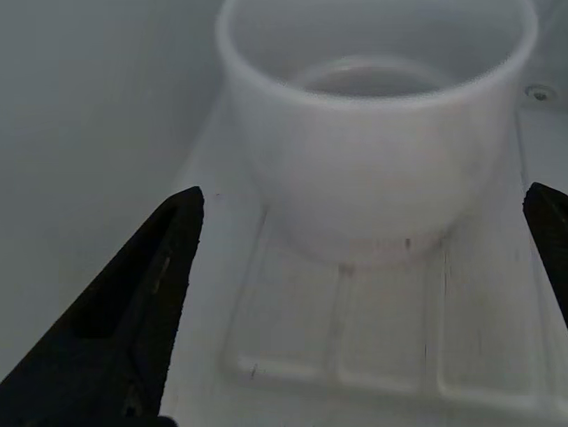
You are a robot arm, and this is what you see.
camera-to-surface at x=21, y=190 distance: 17.7 centimeters
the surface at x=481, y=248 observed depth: 15.4 centimeters
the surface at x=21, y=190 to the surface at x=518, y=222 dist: 18.2 centimeters
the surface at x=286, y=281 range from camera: 16.1 centimeters
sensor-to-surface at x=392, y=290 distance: 15.0 centimeters
